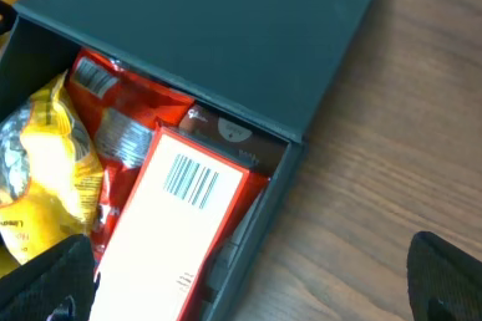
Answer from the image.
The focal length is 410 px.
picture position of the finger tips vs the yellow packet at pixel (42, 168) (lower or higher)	Lower
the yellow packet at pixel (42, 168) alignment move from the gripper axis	Left by 0.126 meters, down by 0.062 meters
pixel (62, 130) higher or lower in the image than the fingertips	Higher
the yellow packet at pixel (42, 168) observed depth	0.250 meters
